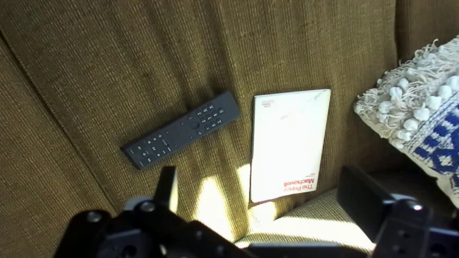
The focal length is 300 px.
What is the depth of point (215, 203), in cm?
51.4
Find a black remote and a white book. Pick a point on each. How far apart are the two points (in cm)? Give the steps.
Black remote: pixel (183, 131), depth ≈ 42.9 cm
White book: pixel (289, 147), depth ≈ 49.4 cm
Gap across the image ≈ 17.3 cm
Depth gap = 49.4 − 42.9 = 6.5 cm
Distance = √(gap across the image² + depth gap²) = √(17.3² + 6.5²) = 18.5 cm
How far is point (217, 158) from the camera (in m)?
0.48
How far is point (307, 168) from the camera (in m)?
0.52
